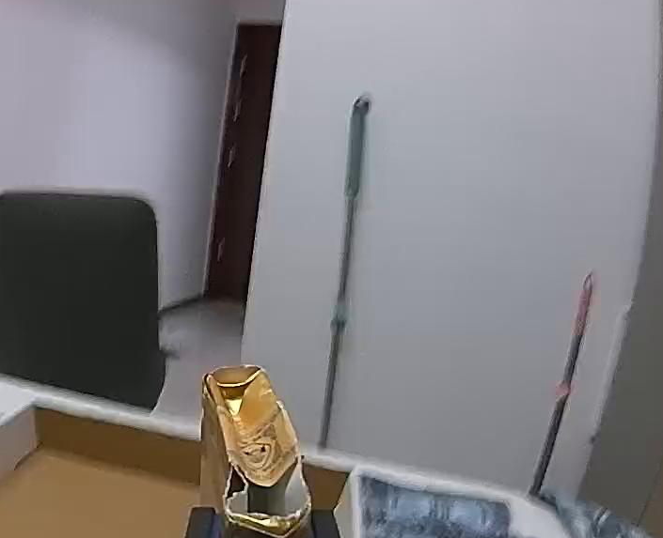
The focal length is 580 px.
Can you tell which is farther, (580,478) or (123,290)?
(580,478)

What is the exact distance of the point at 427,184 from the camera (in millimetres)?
1381

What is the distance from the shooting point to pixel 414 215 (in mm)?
1394

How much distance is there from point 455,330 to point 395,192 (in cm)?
36.2

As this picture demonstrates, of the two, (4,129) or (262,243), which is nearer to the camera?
(262,243)

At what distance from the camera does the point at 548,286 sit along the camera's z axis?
1.34 m

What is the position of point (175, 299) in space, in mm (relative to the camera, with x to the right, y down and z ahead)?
(-1082, 204, 3926)

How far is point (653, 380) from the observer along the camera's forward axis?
3.346 ft

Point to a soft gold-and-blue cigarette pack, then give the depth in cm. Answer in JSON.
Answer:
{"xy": [249, 445], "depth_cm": 10.9}

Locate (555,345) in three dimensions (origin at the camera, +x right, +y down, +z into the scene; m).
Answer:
(0.554, 0.167, 1.344)

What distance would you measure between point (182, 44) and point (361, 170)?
2573 mm

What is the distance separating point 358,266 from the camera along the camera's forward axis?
4.694ft

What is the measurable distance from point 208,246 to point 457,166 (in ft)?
10.54

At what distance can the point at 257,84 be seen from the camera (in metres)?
4.14

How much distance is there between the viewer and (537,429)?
1366 mm

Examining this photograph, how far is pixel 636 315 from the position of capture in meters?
1.23

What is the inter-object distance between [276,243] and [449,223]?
43.7 cm

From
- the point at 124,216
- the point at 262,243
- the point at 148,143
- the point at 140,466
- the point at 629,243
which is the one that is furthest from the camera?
the point at 148,143
